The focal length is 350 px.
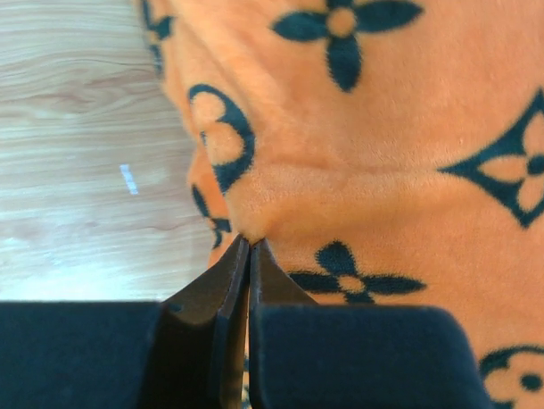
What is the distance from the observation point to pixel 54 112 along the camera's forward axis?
268mm

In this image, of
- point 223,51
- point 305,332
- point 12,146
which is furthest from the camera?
point 12,146

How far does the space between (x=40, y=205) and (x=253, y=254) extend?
0.236 m

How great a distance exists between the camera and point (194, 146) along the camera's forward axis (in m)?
0.294

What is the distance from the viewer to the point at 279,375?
0.031m

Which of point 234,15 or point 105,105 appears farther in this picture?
point 105,105

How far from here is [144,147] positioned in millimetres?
286

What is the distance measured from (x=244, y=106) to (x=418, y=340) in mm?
156

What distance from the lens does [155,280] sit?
0.988ft

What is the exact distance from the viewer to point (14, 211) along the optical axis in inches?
10.65

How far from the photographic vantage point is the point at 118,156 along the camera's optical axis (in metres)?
0.282

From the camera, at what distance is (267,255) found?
11.9 centimetres

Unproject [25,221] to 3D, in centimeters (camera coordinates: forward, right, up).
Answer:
(27.3, -19.8, -1.4)

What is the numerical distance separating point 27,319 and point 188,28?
0.603ft

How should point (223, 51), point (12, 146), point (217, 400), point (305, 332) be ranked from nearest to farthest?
point (305, 332) → point (217, 400) → point (223, 51) → point (12, 146)

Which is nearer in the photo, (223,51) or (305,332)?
(305,332)

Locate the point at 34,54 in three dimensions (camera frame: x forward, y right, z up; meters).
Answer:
(0.260, -0.184, 0.116)

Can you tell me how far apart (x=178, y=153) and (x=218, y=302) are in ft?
0.761

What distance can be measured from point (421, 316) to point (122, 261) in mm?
298

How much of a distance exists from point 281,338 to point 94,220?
0.292 meters

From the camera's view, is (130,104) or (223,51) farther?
(130,104)

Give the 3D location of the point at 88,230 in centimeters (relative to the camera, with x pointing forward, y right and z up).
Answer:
(28.4, -15.2, -2.2)

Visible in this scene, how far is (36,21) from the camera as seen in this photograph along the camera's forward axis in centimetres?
25.8
